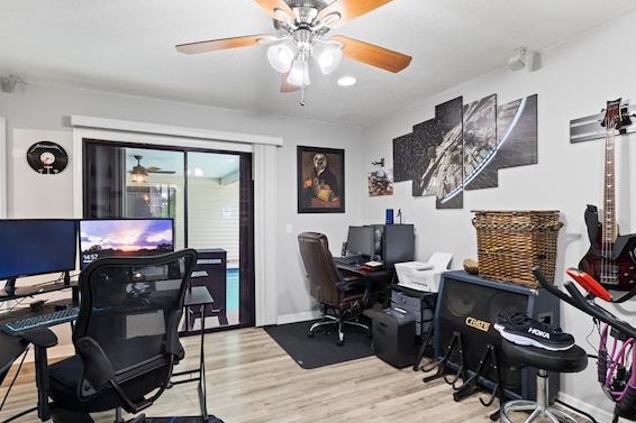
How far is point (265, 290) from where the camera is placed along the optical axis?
3.81 metres

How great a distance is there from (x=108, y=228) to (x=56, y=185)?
975 millimetres

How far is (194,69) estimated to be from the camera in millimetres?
2655

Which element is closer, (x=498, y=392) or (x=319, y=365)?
(x=498, y=392)

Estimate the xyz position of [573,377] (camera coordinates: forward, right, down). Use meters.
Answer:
(2.28, 1.71, 1.12)

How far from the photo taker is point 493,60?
8.60 ft

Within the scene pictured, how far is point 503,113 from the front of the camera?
2.73m

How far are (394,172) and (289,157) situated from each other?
1.27 metres

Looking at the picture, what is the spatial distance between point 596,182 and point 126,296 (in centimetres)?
282

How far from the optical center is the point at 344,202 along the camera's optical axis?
4.40m

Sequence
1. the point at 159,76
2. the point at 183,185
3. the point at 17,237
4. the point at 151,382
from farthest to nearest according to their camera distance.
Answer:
the point at 183,185 > the point at 159,76 > the point at 17,237 > the point at 151,382

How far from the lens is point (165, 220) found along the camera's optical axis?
269 cm

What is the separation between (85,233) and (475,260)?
123 inches

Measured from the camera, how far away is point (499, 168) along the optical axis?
277cm

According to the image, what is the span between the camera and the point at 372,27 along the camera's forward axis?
213cm

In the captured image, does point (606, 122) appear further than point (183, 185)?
No

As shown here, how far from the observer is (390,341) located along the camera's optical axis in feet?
9.42

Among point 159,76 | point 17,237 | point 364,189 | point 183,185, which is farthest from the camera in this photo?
point 364,189

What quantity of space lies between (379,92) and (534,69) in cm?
125

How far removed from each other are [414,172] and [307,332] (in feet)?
6.94

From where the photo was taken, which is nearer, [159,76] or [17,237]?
[17,237]

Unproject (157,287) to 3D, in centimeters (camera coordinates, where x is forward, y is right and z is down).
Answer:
(161, -80, 38)

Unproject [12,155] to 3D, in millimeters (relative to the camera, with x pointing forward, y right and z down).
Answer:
(2791, -2666, -490)
